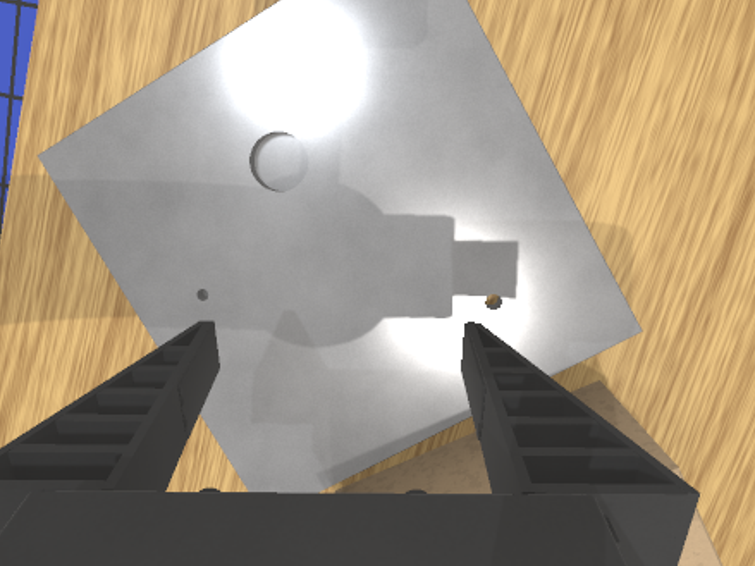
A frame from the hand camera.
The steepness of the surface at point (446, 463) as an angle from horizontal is 90°.
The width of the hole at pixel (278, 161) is 2 centimeters.
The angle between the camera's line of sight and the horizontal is 77°.
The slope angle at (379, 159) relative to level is 0°.
